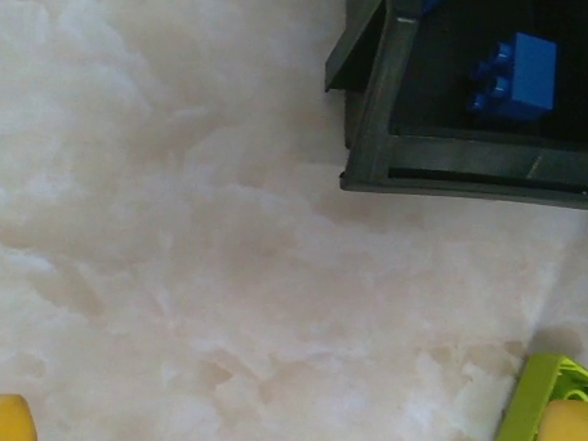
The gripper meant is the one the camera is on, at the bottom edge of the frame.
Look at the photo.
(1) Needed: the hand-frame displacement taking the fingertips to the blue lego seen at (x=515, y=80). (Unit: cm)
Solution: 9.6cm to the right, 3.9cm up, 15.0cm forward.
